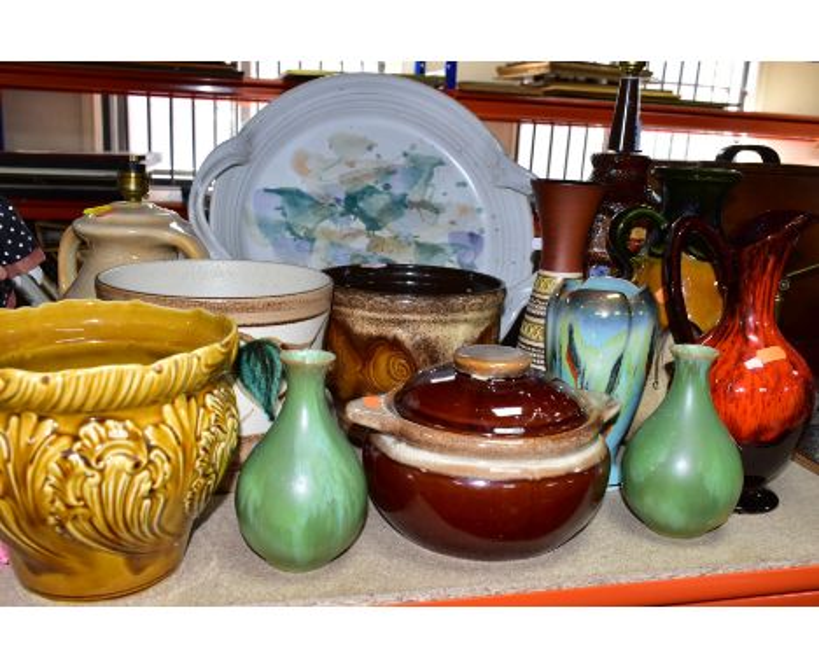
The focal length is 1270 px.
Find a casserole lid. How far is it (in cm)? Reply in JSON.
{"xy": [490, 396], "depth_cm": 107.0}
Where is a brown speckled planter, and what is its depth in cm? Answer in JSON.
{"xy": [405, 322], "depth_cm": 120.0}
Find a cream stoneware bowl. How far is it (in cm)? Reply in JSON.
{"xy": [238, 299], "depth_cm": 111.4}
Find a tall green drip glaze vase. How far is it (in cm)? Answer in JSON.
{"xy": [301, 476], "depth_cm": 103.3}
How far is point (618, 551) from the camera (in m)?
1.131
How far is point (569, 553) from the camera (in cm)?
112.5
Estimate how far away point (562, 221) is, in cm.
126.2
